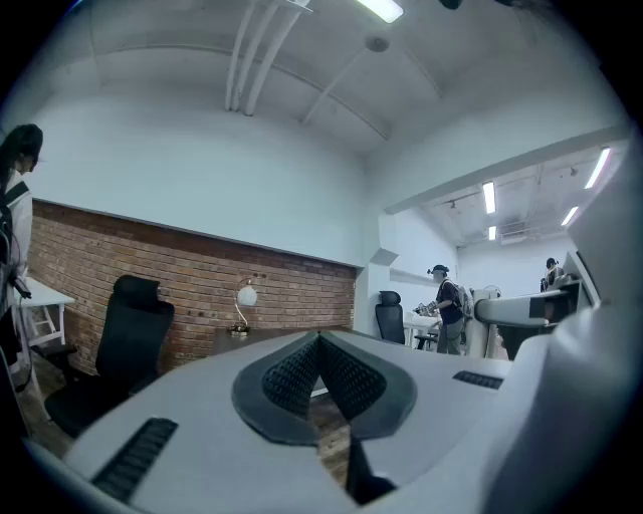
- depth reading for the point at <423, 267> (metres): 2.7
- the point at <282, 153> depth (from camera) (metres): 1.3
- spatial distance the point at <328, 198> to the point at <184, 248> (metres): 1.4
- the point at <204, 284> distance from the point at <423, 267> (metres): 3.5
- deeper of the point at <184, 248> and the point at <294, 274>: point at <294, 274>
- farthest of the point at <325, 287> and the point at <204, 284>: point at <325, 287>
- the point at <282, 153>–the point at <294, 274> distance (metres): 1.2
